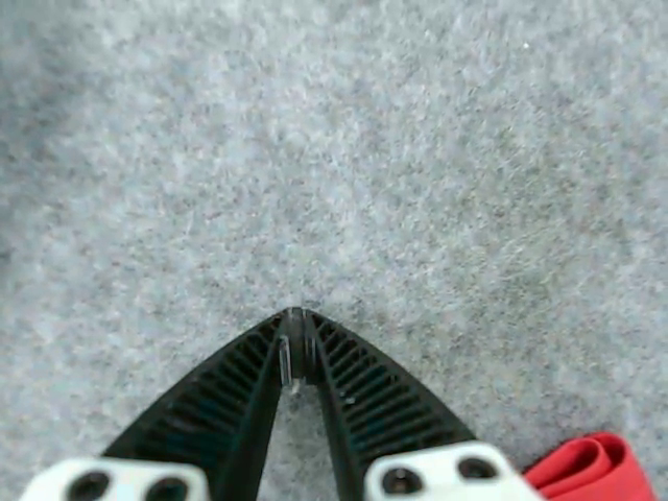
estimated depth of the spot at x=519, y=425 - 15 cm
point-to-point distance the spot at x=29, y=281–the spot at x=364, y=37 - 12 cm
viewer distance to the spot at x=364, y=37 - 14 cm
